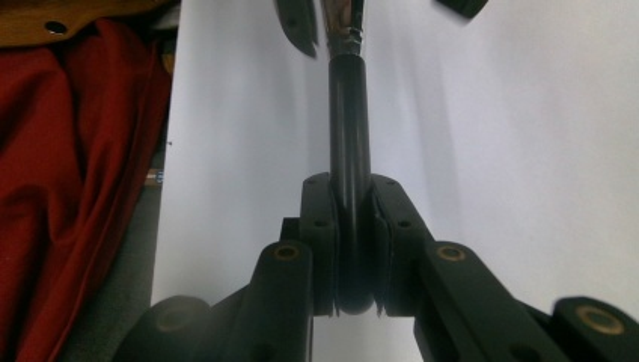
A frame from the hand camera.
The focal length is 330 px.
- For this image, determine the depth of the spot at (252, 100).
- roughly 17.4 cm
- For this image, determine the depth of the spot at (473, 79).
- roughly 16.0 cm
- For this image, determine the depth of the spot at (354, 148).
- roughly 8.8 cm
